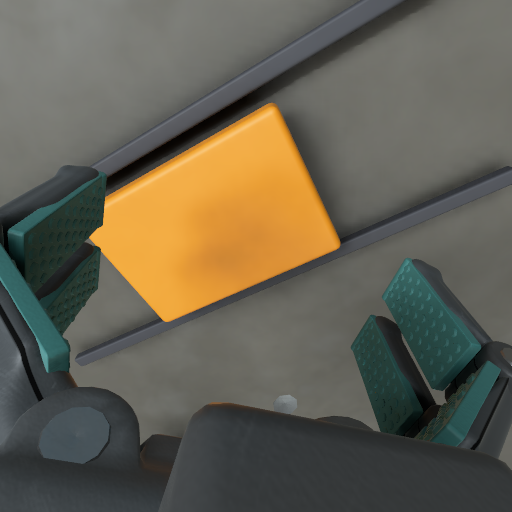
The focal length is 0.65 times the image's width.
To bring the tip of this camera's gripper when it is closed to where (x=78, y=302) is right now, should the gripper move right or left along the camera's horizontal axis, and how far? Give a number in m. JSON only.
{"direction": "left", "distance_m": 0.060}

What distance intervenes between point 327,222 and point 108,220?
12.4cm

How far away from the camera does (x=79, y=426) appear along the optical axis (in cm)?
4.5

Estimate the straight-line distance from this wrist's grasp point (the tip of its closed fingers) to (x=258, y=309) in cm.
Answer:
13.5

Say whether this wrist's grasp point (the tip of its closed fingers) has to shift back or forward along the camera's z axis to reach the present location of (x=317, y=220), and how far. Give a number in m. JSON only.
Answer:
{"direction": "forward", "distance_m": 0.056}

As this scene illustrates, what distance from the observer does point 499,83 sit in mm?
183

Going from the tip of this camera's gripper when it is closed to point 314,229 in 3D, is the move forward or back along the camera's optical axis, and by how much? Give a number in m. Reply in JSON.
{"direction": "forward", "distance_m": 0.059}

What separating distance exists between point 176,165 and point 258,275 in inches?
3.18

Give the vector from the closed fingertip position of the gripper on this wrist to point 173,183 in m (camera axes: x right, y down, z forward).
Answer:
(-0.040, -0.045, 0.045)

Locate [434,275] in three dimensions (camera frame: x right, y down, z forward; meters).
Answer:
(0.064, 0.007, 0.122)

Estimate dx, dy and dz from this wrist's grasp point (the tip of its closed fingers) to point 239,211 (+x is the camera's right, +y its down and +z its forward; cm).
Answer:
(-0.6, -3.1, 5.3)

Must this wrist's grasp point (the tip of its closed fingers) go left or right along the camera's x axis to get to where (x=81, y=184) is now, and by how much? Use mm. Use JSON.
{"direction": "left", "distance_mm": 49}

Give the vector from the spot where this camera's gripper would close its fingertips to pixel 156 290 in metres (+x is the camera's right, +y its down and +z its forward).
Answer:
(-0.060, 0.016, 0.082)

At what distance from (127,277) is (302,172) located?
0.124m

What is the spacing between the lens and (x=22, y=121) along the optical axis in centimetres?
19.4

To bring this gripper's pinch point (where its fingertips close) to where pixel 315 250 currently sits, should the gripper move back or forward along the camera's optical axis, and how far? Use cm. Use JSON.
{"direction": "forward", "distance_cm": 6.6}

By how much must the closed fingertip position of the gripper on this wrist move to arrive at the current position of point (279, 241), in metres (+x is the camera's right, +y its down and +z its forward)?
(0.017, -0.015, 0.063)

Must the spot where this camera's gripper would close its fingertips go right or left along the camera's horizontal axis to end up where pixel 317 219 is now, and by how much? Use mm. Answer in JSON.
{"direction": "right", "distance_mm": 38}

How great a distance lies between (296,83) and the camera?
0.184 m

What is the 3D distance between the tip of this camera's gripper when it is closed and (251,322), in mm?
145
